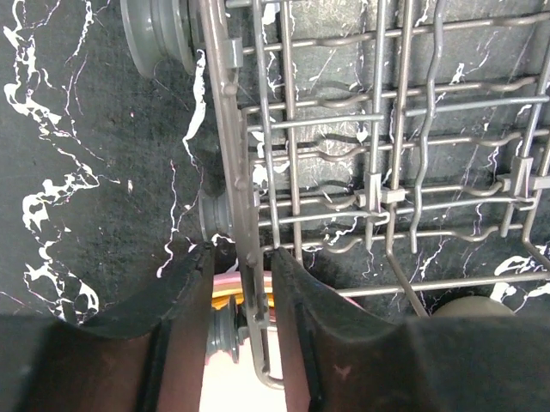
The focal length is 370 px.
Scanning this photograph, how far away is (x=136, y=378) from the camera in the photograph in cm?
5.1

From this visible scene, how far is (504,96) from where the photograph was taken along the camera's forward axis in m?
0.207

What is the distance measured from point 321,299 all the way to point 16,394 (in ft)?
0.234

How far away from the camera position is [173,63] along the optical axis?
0.618ft

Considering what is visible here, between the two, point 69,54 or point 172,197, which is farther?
point 172,197

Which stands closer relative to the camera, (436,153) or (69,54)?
(69,54)

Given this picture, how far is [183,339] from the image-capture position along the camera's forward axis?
79 millimetres

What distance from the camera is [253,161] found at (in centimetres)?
21.5

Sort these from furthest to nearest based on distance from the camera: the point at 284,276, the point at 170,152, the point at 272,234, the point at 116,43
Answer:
the point at 272,234 > the point at 170,152 > the point at 116,43 > the point at 284,276

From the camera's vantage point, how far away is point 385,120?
210mm

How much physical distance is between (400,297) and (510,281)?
76 mm

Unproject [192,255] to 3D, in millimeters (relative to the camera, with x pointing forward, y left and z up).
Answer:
(127, 29, -17)

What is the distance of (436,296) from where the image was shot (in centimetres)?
27.6

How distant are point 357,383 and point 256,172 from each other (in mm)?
180

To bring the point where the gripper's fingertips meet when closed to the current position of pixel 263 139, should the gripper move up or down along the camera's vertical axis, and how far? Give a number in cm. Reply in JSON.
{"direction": "up", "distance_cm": 5.6}

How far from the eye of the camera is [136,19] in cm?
12.9

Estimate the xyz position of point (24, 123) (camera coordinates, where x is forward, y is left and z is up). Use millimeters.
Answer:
(197, 141, 47)

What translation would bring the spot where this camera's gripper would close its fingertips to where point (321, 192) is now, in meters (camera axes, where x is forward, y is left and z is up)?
(0.081, -0.042, 0.027)

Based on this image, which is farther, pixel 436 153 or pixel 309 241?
pixel 309 241

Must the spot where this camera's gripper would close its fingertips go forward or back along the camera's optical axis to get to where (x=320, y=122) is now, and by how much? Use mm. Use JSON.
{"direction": "forward", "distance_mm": 57}

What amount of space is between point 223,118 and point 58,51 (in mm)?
117

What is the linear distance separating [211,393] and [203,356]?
148 millimetres

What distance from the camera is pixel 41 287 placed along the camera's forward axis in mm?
254

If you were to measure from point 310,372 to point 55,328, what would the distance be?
0.138 ft

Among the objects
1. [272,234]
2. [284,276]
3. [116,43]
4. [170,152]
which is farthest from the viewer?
[272,234]

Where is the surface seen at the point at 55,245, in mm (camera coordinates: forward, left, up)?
(237, 148, -26)

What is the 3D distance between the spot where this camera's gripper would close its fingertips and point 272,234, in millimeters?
87
